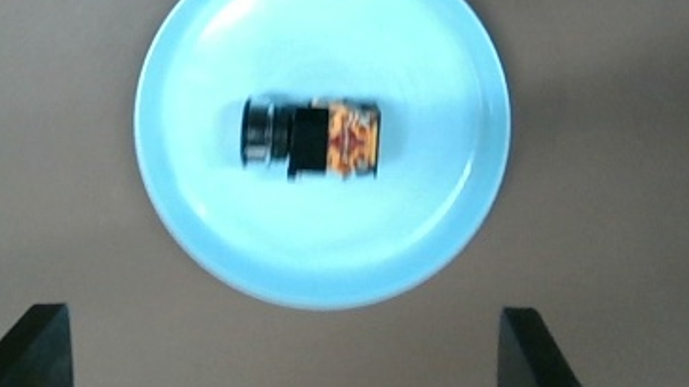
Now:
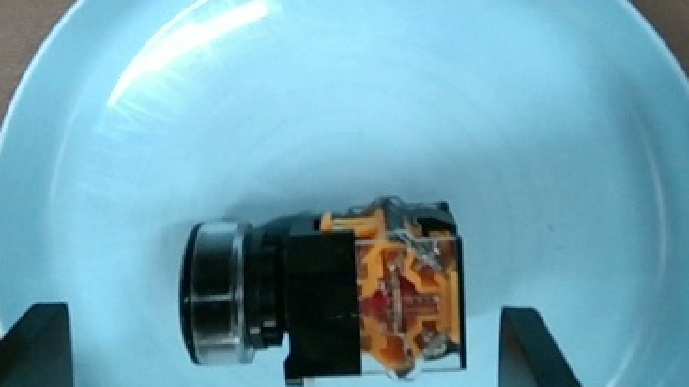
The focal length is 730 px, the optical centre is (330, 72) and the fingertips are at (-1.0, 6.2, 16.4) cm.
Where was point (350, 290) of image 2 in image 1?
[325, 133]
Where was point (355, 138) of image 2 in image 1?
[332, 63]
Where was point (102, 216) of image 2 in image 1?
[197, 92]
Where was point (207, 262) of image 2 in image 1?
[256, 115]
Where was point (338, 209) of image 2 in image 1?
[320, 100]
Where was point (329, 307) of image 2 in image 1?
[314, 140]
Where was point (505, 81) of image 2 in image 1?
[409, 41]
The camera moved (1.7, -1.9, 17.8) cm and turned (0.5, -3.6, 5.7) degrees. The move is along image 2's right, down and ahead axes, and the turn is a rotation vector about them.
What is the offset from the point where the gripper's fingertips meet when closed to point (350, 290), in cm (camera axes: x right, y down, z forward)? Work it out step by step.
Match in image 1: (325, 133)
Lens distortion: small
Without the rotation = (325, 133) rotated by (-0.5, 3.6, -5.7) degrees = (377, 137)
Shift in y = 137 - 290 = -153 px
Pixels from centre = 137 - 72 = 65 px
Depth = (focal length * move down - pixels from centre * move ahead) / shift = (730 * (-1.9) - 65 * 17.8) / (-153) = (-1387 - 1157) / (-153) = -2544 / (-153) = 16.6 cm
Right of the camera = (x - centre x) * depth / focal length = (350 - 330) * 16.6 / 730 = 0.5 cm
Down from the camera = (y - centre y) * depth / focal length = (290 - 72) * 16.6 / 730 = 5.0 cm
Offset = (right, down, depth) - fingertips = (0.5, 5.0, 16.6) - (-1.0, 6.2, 16.4) = (1.5, -1.2, 0.2) cm
Is that point where the fingertips would close? maybe
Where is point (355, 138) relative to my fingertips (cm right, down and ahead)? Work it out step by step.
Match in image 1: (332, 63)
Lens distortion: small
Without the rotation = (332, 63) rotated by (-0.5, 3.6, -5.7) degrees = (377, 67)
Shift in y = 67 - 138 = -71 px
Pixels from centre = 67 - 72 = -5 px
Depth = (focal length * move down - pixels from centre * move ahead) / shift = (730 * (-1.9) - (-5) * 17.8) / (-71) = (-1387 - (-89)) / (-71) = -1298 / (-71) = 18.3 cm
Right of the camera = (x - centre x) * depth / focal length = (355 - 330) * 18.3 / 730 = 0.6 cm
Down from the camera = (y - centre y) * depth / focal length = (138 - 72) * 18.3 / 730 = 1.7 cm
Offset = (right, down, depth) - fingertips = (0.6, 1.7, 18.3) - (-1.0, 6.2, 16.4) = (1.6, -4.5, 1.9) cm
Is that point where the fingertips would close? no
